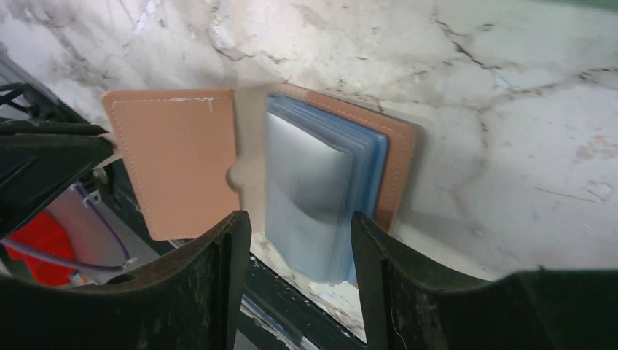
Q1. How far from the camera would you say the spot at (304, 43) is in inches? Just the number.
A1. 5.8

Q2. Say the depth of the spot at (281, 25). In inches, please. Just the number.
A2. 5.9

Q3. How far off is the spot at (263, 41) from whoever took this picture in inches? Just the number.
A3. 6.3

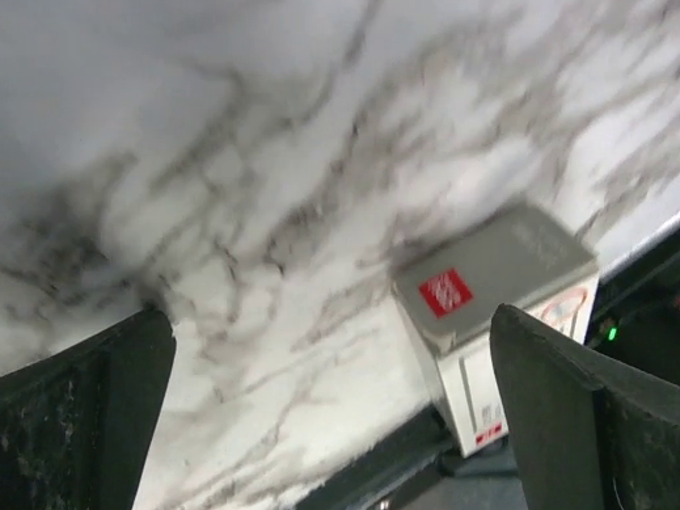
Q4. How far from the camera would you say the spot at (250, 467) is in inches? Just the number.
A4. 9.9

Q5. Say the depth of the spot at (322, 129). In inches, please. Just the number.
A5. 5.0

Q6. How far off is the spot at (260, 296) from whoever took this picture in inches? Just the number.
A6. 6.4

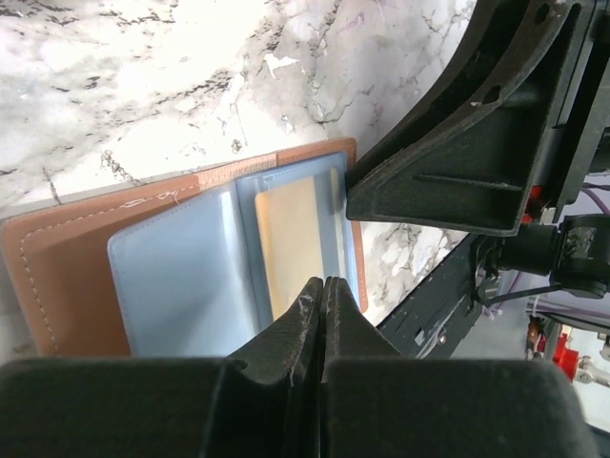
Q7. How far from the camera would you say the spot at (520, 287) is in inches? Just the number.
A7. 20.3

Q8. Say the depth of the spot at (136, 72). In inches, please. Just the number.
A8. 5.1

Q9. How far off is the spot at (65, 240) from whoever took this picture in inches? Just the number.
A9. 4.8

